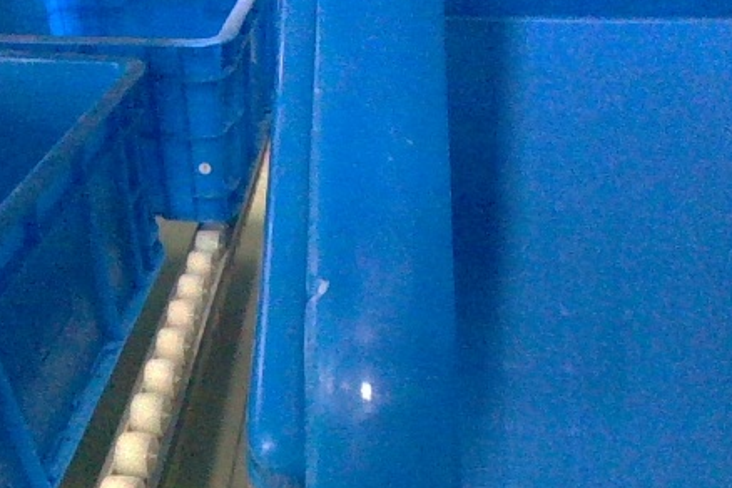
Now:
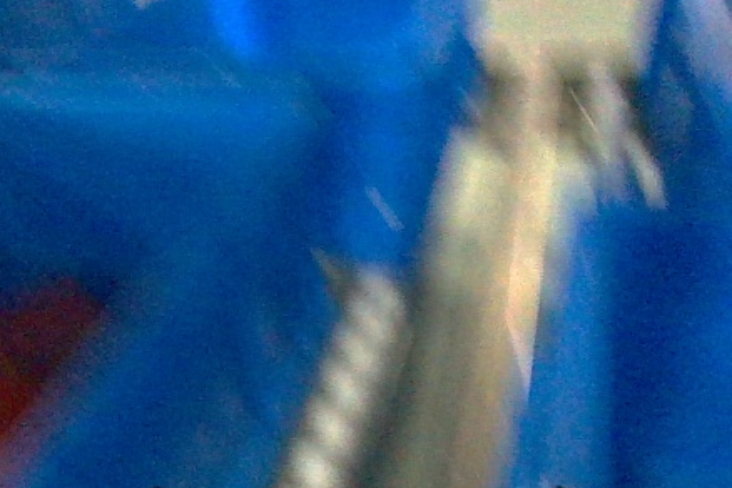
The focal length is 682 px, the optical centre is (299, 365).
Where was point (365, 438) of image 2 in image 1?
[200, 357]
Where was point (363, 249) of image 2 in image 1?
[200, 218]
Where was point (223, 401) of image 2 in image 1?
[75, 310]
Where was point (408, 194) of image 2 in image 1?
[234, 169]
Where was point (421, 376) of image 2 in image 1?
[247, 310]
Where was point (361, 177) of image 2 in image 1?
[193, 152]
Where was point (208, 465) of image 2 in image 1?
[63, 361]
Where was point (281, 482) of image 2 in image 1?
[128, 390]
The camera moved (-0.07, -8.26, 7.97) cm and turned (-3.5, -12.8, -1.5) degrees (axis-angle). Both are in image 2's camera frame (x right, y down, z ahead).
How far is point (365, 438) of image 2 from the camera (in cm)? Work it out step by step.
In image 1: (200, 357)
Lens distortion: small
Without the rotation = (200, 357) rotated by (3.5, 12.8, 1.5) degrees = (354, 315)
Parallax in y = 315 − 438 = -123 px
Pixels from centre = 315 − 365 = -50 px
Depth = (focal length × move down − pixels from centre × move ahead) ÷ parallax = (682 × (-8.26) − (-50) × 7.97) ÷ (-123) = (-5633.32 − (-398.5)) ÷ (-123) = -5234.82 ÷ (-123) = 42.6 cm
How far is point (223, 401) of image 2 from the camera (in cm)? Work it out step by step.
In image 1: (75, 310)
Lens distortion: small
Without the rotation = (75, 310) rotated by (3.5, 12.8, 1.5) degrees = (236, 267)
Parallax in y = 267 − 401 = -134 px
Pixels from centre = 267 − 365 = -98 px
Depth = (focal length × move down − pixels from centre × move ahead) ÷ parallax = (682 × (-8.26) − (-98) × 7.97) ÷ (-134) = (-5633.32 − (-781.06)) ÷ (-134) = -4852.26 ÷ (-134) = 36.2 cm
